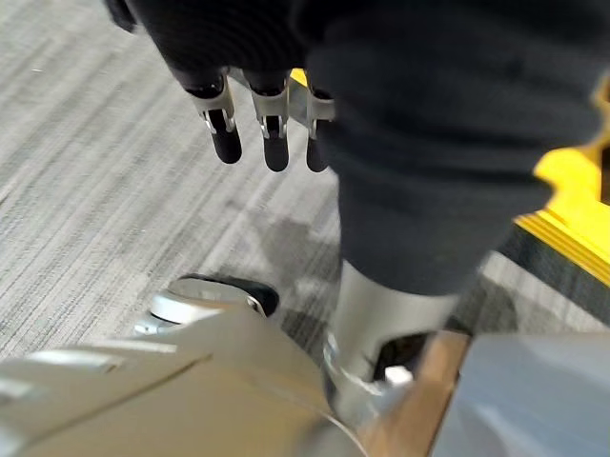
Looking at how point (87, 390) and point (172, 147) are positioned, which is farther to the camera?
point (172, 147)

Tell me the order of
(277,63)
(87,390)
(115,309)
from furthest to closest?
(115,309)
(87,390)
(277,63)

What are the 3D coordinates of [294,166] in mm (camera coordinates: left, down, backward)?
(40, -152, -616)

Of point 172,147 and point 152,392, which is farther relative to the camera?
point 172,147

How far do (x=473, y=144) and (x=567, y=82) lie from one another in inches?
0.88

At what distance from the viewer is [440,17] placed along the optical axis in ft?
0.197

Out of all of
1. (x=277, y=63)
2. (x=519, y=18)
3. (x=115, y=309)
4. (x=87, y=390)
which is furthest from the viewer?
(x=115, y=309)

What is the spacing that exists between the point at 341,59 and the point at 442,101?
2.6 cm

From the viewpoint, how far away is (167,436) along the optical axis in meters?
0.120

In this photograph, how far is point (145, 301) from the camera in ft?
1.705

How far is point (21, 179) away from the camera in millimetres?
536

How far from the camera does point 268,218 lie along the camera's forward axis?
0.582 meters

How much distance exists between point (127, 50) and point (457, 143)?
791mm

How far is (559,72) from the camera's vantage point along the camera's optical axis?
0.206 ft

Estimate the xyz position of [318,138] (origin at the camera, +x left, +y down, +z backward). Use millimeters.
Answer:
(-2, -30, -89)

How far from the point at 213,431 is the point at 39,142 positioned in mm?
698

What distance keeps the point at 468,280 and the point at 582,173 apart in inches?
18.83

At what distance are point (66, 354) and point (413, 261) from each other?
0.726 feet

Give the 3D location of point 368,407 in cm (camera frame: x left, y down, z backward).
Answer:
(-2.7, 8.4, -14.1)

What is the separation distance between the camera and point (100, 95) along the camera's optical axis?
586 mm

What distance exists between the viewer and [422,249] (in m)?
0.088

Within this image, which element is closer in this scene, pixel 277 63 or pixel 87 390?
pixel 277 63

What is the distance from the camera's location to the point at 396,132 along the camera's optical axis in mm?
74
